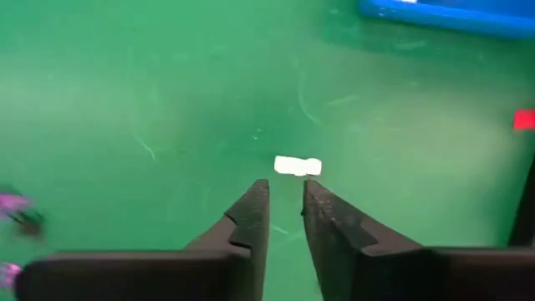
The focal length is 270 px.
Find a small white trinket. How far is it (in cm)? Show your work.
Position in the image: (298, 165)
Edges: (274, 164), (321, 168)
Span in pixels = √((321 - 274)² + (168 - 164)²) = 47 px
Real span ≈ 3.7 cm
Depth = focal length · real span / span in pixels = 270 · 3.7 / 47 = 21.3 cm
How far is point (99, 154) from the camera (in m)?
0.213
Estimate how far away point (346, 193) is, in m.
0.218
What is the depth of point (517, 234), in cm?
22.1
